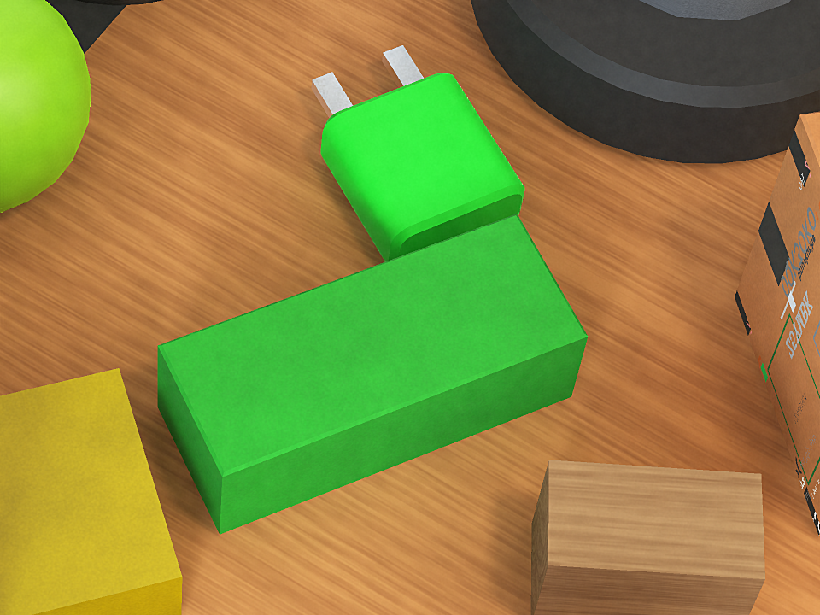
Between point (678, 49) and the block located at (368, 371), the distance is 13.2 cm.
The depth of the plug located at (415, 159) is 72.2 cm.
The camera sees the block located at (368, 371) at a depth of 67.4 cm.
